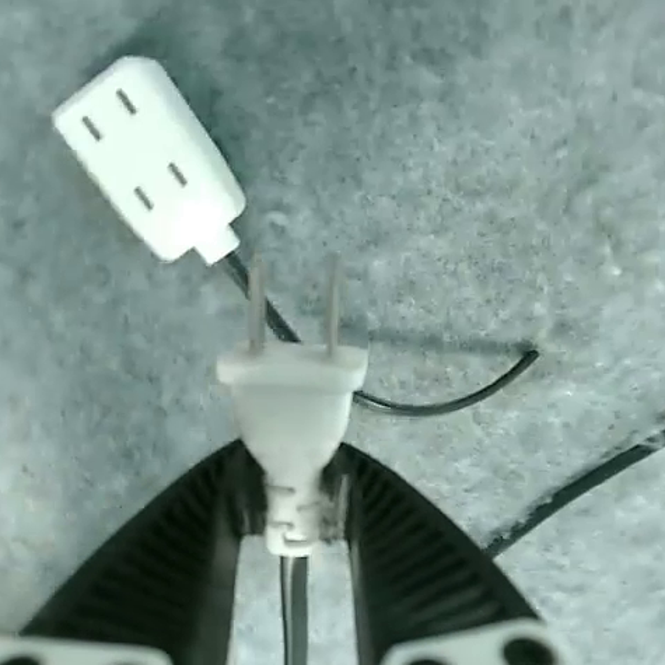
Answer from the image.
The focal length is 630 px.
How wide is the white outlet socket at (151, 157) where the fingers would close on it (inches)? Approximately 1.3 inches.
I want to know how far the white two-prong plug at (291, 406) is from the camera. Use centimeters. Approximately 11.3 centimeters.
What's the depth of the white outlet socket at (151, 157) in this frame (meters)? Approximately 0.168 meters.
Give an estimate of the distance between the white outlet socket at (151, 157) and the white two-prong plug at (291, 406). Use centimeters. Approximately 9.1 centimeters.
